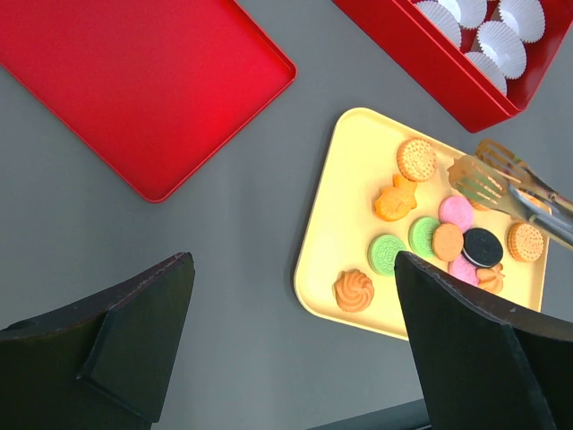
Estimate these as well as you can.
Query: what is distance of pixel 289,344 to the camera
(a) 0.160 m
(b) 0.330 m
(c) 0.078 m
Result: (b) 0.330 m
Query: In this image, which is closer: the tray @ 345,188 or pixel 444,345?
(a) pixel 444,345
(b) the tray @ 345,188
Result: (a) pixel 444,345
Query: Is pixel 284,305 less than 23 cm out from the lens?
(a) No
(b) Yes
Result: (a) No
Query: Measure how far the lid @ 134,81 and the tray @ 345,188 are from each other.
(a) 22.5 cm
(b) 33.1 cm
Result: (a) 22.5 cm
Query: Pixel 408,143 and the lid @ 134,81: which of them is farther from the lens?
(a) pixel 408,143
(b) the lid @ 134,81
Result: (a) pixel 408,143
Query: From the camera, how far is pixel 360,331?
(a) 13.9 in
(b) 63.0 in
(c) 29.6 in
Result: (a) 13.9 in
